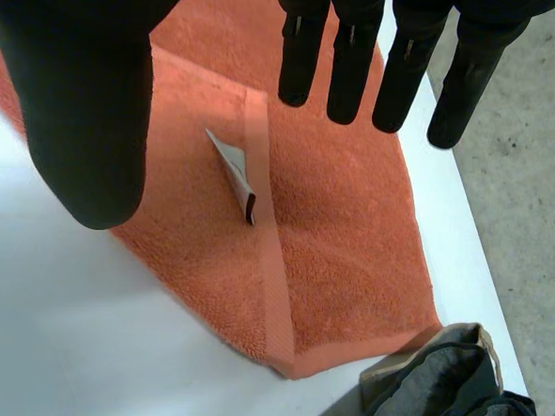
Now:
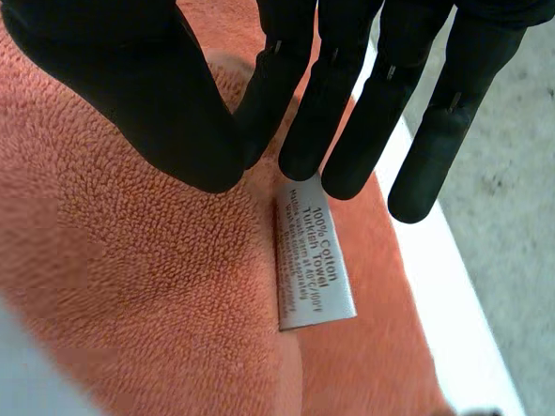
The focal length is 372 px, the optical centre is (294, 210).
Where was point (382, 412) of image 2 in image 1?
[383, 315]
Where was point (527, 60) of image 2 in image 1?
[554, 23]
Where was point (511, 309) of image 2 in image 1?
[513, 260]
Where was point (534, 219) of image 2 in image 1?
[543, 178]
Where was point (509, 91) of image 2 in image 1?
[533, 55]
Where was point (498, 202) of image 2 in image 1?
[511, 162]
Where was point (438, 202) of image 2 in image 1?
[454, 160]
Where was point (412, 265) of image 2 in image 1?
[423, 210]
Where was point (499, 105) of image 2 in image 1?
[521, 69]
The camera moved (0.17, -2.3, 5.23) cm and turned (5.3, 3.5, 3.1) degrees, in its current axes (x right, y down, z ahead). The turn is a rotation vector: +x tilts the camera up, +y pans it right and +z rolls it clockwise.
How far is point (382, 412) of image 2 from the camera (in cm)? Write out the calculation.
Match in image 1: (383, 315)
Lens distortion: small
With the camera's turn undone = (383, 315) rotated by (-5.3, -3.5, -3.1) degrees = (368, 347)
Parallax in y = 347 - 412 = -65 px
Pixels from centre = 347 - 210 = 137 px
Depth = (focal length · move down - pixels from centre · move ahead) / parallax = (372 · (-2.3) - 137 · 5.23) / (-65) = (-855.6 - 716.51) / (-65) = -1572.11 / (-65) = 24.2 cm
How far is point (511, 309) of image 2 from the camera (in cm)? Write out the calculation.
Match in image 1: (513, 260)
Lens distortion: small
With the camera's turn undone = (513, 260) rotated by (-5.3, -3.5, -3.1) degrees = (490, 282)
Parallax in y = 282 - 309 = -27 px
Pixels from centre = 282 - 210 = 72 px
Depth = (focal length · move down - pixels from centre · move ahead) / parallax = (372 · (-2.3) - 72 · 5.23) / (-27) = (-855.6 - 376.56) / (-27) = -1232.16 / (-27) = 45.6 cm
